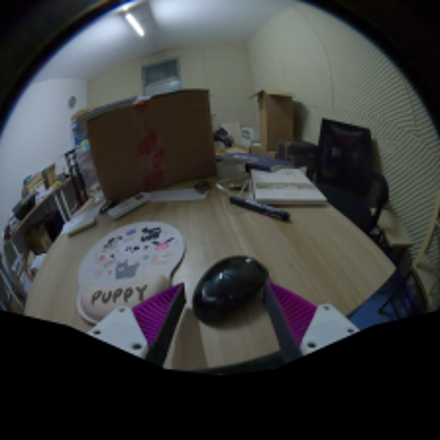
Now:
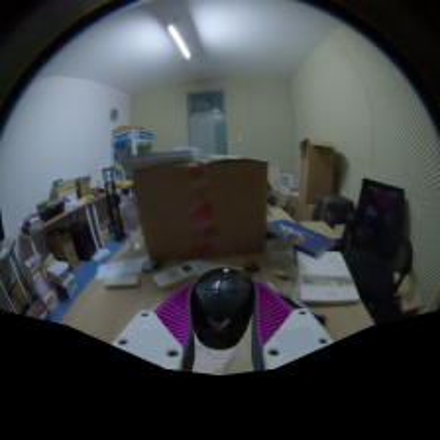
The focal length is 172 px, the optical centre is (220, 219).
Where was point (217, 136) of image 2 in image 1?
hidden
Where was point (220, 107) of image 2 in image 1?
[176, 73]
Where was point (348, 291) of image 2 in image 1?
[311, 193]
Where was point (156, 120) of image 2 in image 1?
[112, 97]
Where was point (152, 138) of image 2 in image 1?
hidden
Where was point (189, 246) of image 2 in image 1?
[141, 179]
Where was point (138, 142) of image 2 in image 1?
hidden
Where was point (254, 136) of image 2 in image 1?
[211, 96]
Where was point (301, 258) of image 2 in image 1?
[254, 172]
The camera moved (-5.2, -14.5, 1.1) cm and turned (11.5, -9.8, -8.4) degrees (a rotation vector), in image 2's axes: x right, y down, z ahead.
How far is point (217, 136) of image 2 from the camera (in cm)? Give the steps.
In image 1: hidden, so can't triangulate
Estimated depth ≈ 359.5 cm
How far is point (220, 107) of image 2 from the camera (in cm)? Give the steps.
In image 1: (176, 73)
Lens distortion: too large to triangulate
Estimated depth ≈ 335.8 cm
